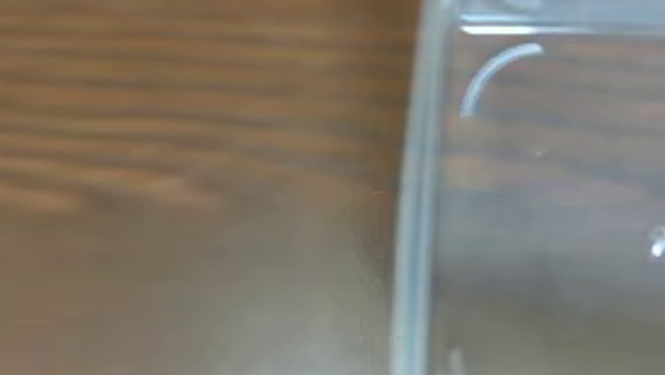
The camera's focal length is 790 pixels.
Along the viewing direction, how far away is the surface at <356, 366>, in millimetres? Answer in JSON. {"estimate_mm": 321}
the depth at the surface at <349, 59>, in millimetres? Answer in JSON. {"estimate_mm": 313}
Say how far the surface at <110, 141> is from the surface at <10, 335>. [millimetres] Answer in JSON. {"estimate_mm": 93}
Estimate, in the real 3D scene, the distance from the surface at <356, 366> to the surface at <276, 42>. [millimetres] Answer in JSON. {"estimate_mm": 135}
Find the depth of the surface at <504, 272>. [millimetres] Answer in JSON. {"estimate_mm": 315}
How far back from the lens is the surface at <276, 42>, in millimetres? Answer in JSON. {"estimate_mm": 314}
